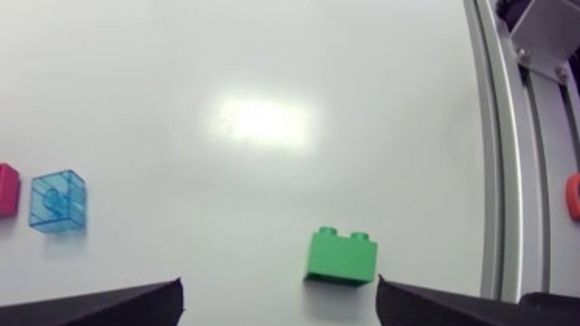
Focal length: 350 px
From the camera's view, which of right or left makes the statement 'the green brick at pixel x=343, y=255 lies to the ___ of the blue brick at pixel x=56, y=187' true? Answer: right
If x runs from the photo's left edge rightward, is the blue brick at pixel x=56, y=187's x minus the green brick at pixel x=343, y=255's x negative? Answer: yes
